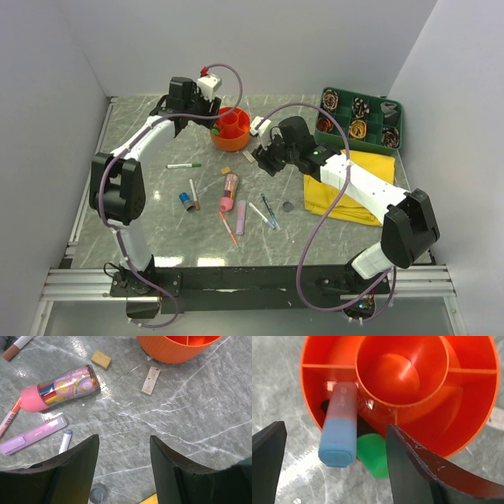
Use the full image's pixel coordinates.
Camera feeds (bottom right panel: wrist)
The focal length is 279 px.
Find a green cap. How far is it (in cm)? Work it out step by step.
Position in the image: (372, 454)
Edges: (370, 434), (373, 477)
Apparent size = √((373 − 370)² + (477 − 434)²) = 43 px
True size ≈ 3.1 cm
Distance = focal length × true size / apparent size = 279 × 3.1 / 43 = 20.1 cm
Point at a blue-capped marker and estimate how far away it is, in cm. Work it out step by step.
Position in the image: (341, 424)
Edges: (323, 425), (356, 425)
Apparent size = 356 − 323 = 33 px
True size ≈ 2.2 cm
Distance = focal length × true size / apparent size = 279 × 2.2 / 33 = 18.6 cm
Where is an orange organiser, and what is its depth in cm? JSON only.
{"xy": [475, 360], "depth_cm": 22.1}
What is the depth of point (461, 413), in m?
0.231
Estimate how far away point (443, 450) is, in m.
0.206
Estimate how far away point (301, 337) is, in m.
0.316
